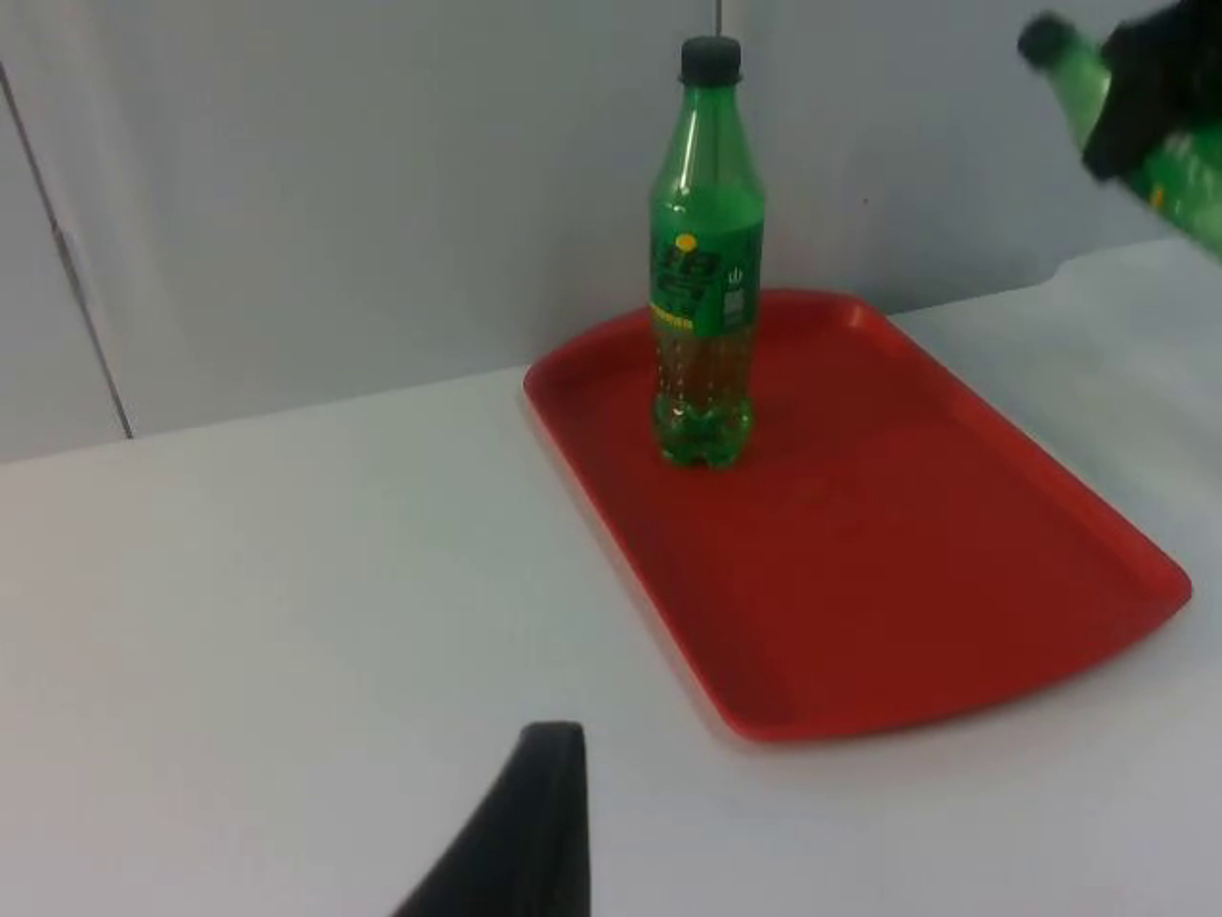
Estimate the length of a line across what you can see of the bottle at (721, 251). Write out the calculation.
Physical span ≈ 5.6 cm
Endpoints: (652, 251), (761, 252)
Span in pixels = √((761 − 652)² + (252 − 251)²) = 109 px
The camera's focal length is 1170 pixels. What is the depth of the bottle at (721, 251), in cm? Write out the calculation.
Depth = focal length × physical span ÷ span in pixels = 1170 × 5.6 ÷ 109 = 60.1 cm
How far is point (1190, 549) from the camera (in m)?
0.62
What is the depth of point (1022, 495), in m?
0.66
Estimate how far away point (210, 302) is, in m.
0.68
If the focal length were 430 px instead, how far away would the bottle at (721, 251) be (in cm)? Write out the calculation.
Depth = focal length × physical span ÷ span in pixels = 430 × 5.6 ÷ 109 = 22.1 cm
